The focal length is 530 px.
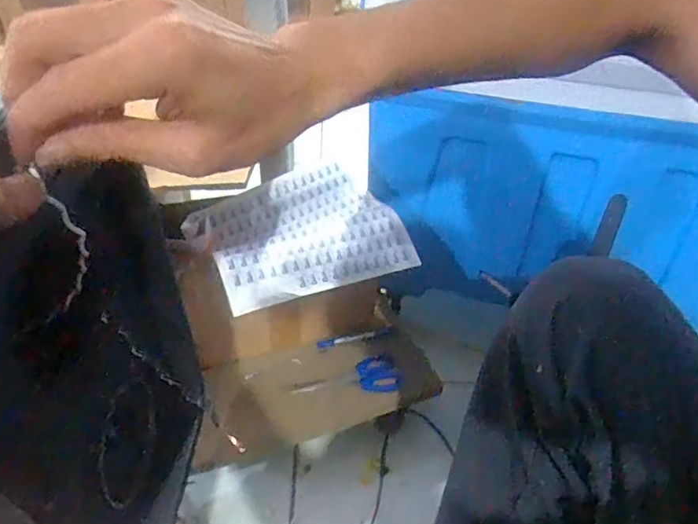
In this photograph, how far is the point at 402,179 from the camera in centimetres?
75.7

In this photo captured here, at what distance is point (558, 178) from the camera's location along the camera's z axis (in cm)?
70.4

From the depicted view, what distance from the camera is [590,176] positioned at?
26.94 inches

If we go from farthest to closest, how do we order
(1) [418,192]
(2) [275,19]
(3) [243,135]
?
(2) [275,19] → (1) [418,192] → (3) [243,135]

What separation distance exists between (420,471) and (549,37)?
23.78 inches

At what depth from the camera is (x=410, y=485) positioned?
0.728m

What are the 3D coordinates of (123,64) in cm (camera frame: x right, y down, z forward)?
(-8.2, -7.2, 19.2)

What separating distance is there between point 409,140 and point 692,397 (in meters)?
0.473

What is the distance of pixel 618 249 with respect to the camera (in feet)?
2.415

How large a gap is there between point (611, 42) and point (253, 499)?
665 millimetres

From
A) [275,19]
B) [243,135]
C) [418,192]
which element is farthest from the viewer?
[275,19]

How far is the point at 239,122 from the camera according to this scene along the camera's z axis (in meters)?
0.222

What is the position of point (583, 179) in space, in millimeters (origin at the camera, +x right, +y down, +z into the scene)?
(317, -112, 691)

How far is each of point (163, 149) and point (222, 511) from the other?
1.999ft

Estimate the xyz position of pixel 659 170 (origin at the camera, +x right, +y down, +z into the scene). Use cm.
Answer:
(39.5, -11.6, 64.6)

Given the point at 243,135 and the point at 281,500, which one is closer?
the point at 243,135

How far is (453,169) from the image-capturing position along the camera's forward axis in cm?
73.5

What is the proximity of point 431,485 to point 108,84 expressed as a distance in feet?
2.234

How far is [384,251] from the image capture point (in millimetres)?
707

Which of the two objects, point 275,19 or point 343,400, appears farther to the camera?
point 275,19

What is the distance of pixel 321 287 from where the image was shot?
2.174ft

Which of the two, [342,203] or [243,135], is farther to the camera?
[342,203]

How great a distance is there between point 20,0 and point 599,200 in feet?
7.415
